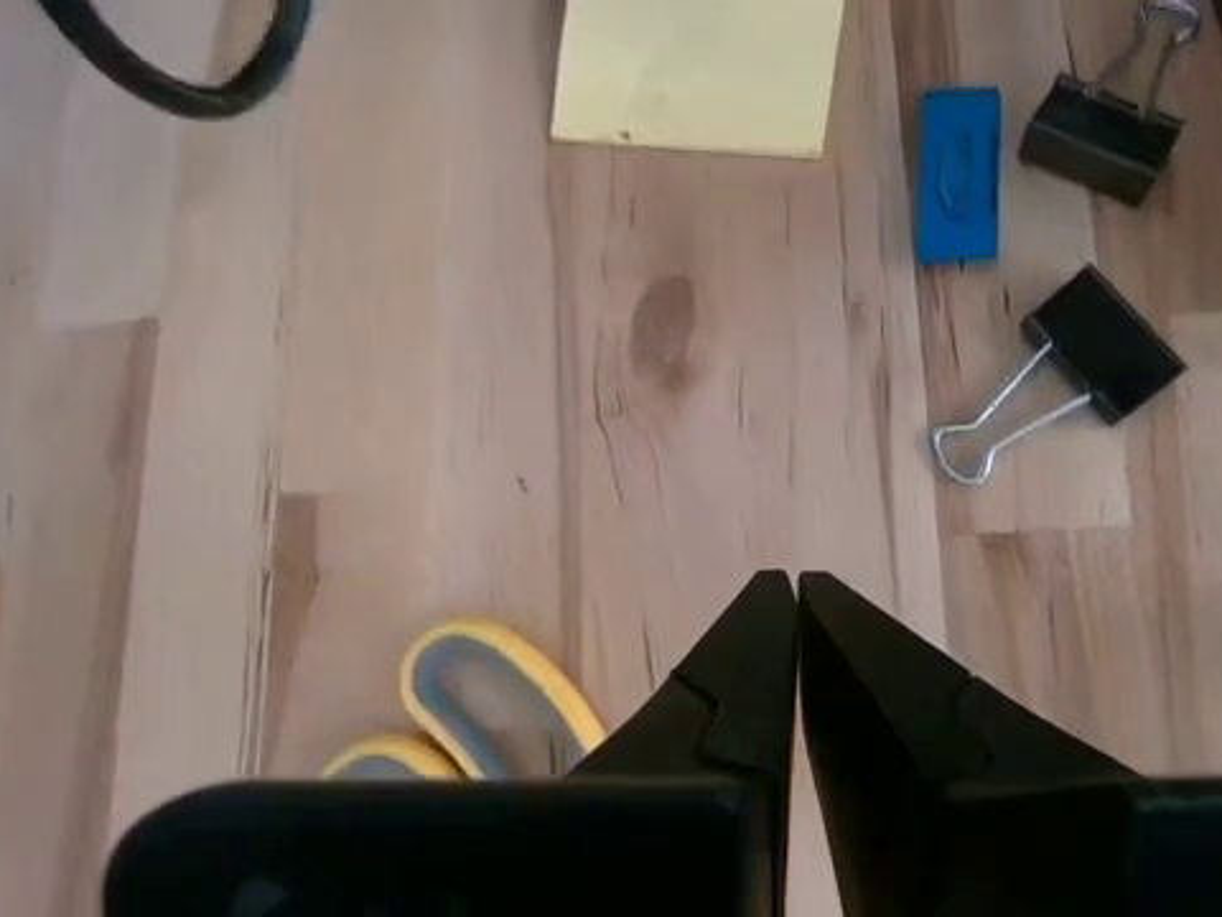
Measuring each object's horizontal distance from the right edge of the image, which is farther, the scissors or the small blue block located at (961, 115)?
the scissors
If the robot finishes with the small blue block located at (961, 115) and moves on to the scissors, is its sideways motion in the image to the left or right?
left
